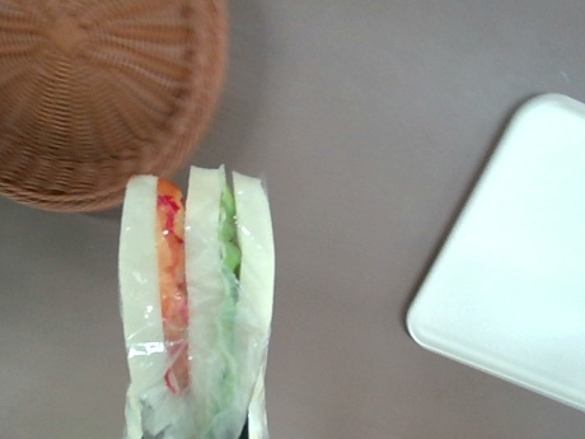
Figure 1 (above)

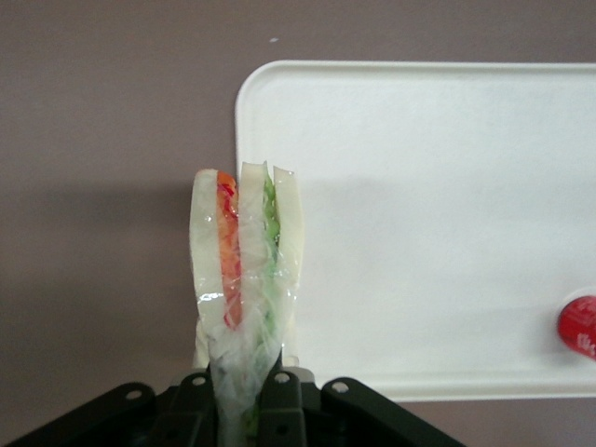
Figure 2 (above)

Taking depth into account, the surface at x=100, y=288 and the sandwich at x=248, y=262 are 20 centimeters apart.
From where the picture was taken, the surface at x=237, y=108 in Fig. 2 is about 26 centimeters away.
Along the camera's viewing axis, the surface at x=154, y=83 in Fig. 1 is 44 centimeters out.
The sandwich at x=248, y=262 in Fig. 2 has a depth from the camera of 15 centimeters.
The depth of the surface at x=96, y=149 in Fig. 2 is 27 centimeters.
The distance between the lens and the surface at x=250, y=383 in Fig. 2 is 12 centimeters.
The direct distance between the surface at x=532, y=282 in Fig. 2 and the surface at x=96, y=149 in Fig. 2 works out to 36 centimeters.
